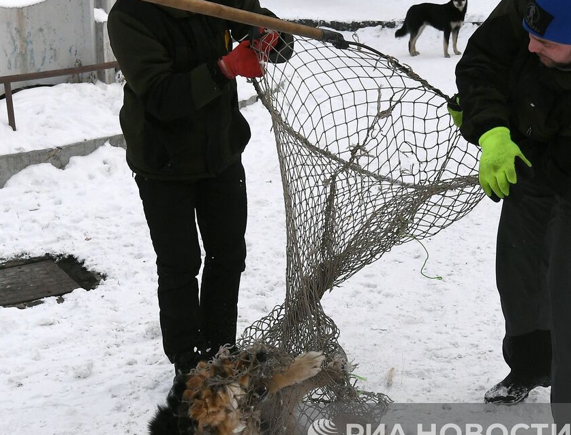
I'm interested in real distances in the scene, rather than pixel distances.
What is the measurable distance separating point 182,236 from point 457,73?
1.27 metres

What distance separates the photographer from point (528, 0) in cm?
274

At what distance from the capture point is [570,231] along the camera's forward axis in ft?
8.77

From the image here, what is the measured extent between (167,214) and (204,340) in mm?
609

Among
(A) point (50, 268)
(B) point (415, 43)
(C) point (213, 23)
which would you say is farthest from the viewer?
(B) point (415, 43)

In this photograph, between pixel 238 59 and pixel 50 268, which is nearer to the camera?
pixel 238 59

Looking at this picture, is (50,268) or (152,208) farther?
(50,268)

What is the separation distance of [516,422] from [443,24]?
8971 millimetres

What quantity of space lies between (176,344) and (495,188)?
4.99 ft

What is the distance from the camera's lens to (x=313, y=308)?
311cm

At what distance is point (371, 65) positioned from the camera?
3093 millimetres

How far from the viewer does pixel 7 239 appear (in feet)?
18.4

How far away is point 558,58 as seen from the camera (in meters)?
2.49

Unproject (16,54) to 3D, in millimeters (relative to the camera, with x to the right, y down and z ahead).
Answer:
(-2528, -1541, 7937)

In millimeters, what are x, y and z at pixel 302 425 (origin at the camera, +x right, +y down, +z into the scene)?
(64, 756, 3010)

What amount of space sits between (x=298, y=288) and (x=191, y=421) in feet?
2.48

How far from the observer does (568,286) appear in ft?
8.82

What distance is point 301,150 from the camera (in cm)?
311

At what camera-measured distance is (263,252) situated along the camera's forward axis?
16.8 feet

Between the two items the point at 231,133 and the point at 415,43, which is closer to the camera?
the point at 231,133

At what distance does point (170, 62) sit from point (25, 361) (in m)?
1.74

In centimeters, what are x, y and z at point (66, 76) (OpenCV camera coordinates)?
(-216, -139, 829)

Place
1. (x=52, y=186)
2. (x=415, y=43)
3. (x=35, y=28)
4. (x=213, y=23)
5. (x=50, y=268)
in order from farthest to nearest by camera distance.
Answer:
(x=415, y=43), (x=35, y=28), (x=52, y=186), (x=50, y=268), (x=213, y=23)
